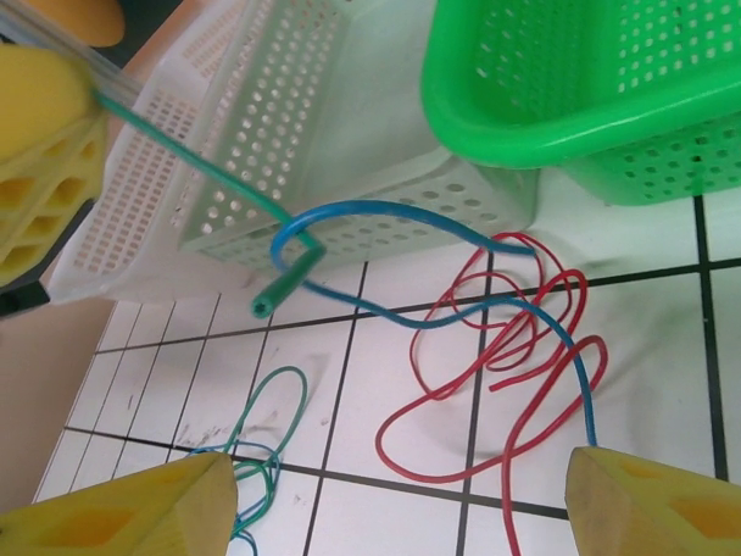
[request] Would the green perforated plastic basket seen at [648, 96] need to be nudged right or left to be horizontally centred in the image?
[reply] left
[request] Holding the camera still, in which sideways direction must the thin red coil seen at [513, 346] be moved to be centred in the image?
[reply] left
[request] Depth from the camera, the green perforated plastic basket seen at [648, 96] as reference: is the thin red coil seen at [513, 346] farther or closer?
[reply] farther
